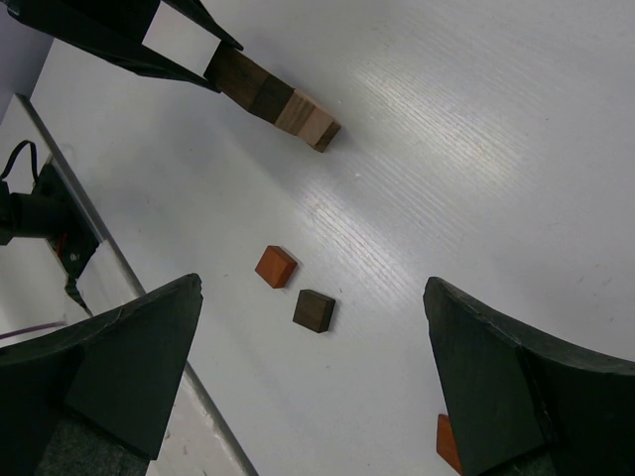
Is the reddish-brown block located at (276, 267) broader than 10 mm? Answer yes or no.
Yes
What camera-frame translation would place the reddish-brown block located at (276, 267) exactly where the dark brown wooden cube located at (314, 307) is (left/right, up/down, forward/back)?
Right by 35 mm, down by 33 mm and back by 22 mm
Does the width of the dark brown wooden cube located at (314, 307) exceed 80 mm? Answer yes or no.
No
